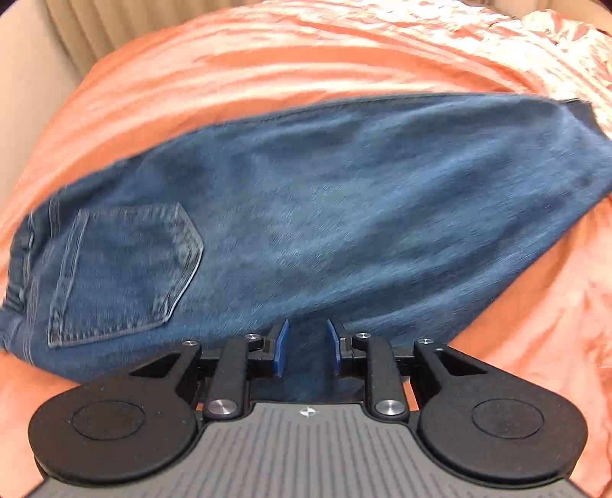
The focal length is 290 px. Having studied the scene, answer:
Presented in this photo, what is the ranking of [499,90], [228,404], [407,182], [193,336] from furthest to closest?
[499,90]
[407,182]
[193,336]
[228,404]

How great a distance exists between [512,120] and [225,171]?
34.4 cm

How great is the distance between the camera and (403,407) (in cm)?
6.0

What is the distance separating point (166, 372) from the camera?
0.079m

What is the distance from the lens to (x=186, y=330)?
0.175 m

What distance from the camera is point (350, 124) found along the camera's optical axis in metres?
0.256

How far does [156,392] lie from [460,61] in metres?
0.528

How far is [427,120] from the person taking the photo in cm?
25.0

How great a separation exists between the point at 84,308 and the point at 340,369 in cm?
22.5

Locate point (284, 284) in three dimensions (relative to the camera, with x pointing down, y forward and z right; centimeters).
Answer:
(1.8, 18.7, -1.4)

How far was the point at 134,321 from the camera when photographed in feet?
0.587

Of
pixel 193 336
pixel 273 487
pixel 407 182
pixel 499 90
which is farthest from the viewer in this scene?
pixel 499 90

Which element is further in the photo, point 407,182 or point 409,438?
point 407,182

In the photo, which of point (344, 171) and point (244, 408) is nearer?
point (244, 408)

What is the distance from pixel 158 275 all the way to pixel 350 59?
373 millimetres

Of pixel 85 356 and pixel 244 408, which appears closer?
pixel 244 408

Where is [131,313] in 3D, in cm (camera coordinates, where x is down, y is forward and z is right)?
(4.3, 18.2, -13.1)

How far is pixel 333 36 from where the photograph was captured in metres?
0.389

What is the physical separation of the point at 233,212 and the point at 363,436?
0.199 m

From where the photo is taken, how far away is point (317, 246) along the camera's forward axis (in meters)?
0.197

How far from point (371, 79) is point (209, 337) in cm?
33.9

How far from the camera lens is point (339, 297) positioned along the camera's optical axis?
0.598ft

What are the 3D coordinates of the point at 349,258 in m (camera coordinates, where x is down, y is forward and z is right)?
(0.002, 0.195, 0.030)
